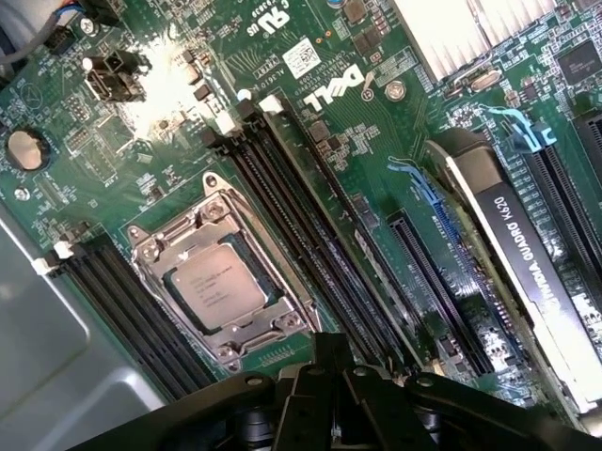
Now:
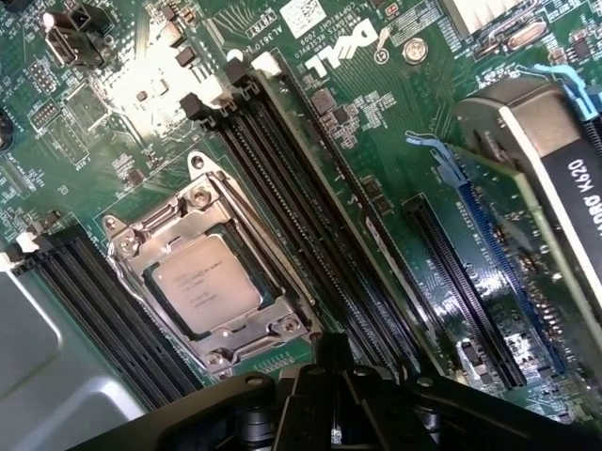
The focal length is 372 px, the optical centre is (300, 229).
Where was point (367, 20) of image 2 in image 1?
[355, 65]
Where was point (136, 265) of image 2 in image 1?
[157, 269]
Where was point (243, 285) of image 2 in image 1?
[250, 286]
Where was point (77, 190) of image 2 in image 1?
[105, 204]
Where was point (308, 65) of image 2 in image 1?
[306, 101]
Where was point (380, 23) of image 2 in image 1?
[366, 67]
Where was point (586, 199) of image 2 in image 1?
[508, 225]
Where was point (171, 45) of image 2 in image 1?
[190, 83]
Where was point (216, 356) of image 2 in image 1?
[226, 349]
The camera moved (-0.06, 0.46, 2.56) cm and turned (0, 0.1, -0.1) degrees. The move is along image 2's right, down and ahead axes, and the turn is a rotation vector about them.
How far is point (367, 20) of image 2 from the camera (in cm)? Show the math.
Same point in image 1: (355, 65)
Lens distortion: small
Corrected for the turn = (355, 65) rotated by (0, -0.1, 0.1) degrees = (355, 65)
Disparity in y = 65 - 20 = 45 px
Pixels from centre = 65 - 229 = -164 px
Depth = (focal length · move down - pixels from centre · move ahead) / disparity = (372 · 0.46 - (-164) · 2.56) / 45 = (171.12 - (-419.84)) / 45 = 590.96 / 45 = 13.1 cm
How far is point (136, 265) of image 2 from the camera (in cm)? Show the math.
Same point in image 1: (157, 269)
Lens distortion: small
Corrected for the turn = (157, 269) rotated by (0, -0.1, 0.1) degrees = (156, 269)
Disparity in x = 156 - 136 = 20 px
Pixels from centre = 156 - 300 = -144 px
Depth = (focal length · move right - pixels from centre · move ahead) / disparity = (372 · (-0.06) - (-144) · 2.56) / 20 = (-22.32 - (-368.64)) / 20 = 346.32 / 20 = 17.3 cm
